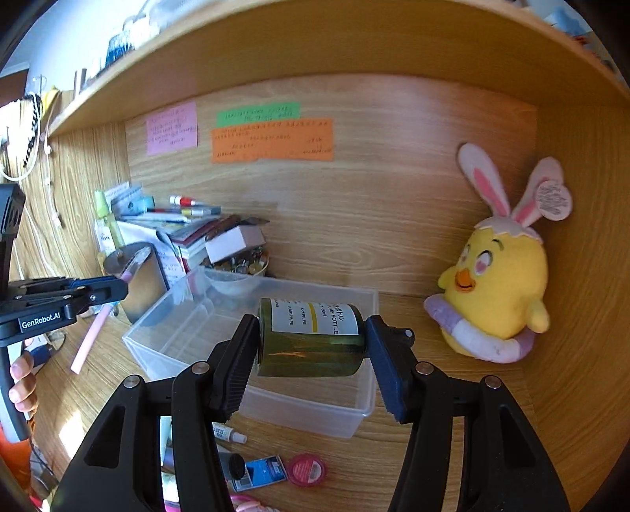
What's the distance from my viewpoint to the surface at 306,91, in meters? About 0.284 m from the camera.
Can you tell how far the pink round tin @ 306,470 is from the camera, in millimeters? I'd estimate 153 mm.
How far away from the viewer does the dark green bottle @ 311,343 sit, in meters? It's about 0.100 m away.
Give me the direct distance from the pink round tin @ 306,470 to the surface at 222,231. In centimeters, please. I get 32.3 cm.
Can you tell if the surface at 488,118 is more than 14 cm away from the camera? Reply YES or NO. YES.
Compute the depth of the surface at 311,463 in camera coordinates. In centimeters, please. Roughly 15.9 cm from the viewpoint.
